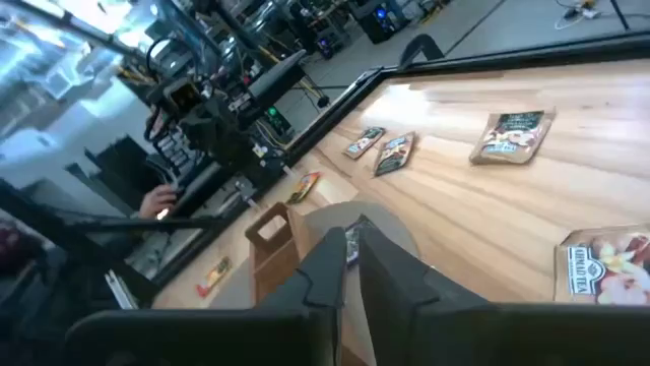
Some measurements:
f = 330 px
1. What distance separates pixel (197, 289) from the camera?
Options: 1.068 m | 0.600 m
0.600 m
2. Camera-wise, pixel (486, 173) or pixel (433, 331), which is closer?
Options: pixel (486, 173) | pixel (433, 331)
pixel (433, 331)
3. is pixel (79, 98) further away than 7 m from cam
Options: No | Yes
No
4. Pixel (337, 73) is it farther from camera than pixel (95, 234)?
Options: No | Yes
Yes
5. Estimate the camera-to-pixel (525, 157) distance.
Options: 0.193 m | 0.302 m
0.302 m
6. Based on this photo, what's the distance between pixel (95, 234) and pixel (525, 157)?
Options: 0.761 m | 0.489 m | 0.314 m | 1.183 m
0.761 m
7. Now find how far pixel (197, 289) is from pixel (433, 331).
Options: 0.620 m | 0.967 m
0.620 m
